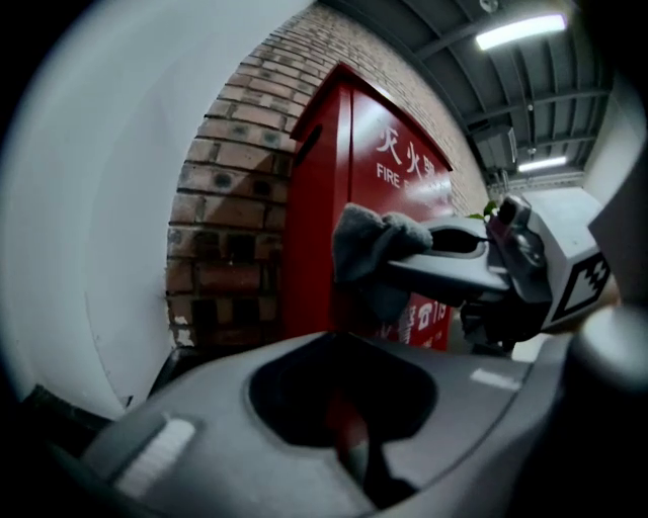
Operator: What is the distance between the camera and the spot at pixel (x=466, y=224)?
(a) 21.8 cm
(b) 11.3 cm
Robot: b
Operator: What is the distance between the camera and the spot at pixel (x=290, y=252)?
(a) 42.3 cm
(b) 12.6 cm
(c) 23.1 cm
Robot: c
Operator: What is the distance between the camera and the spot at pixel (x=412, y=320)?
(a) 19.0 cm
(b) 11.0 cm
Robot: a
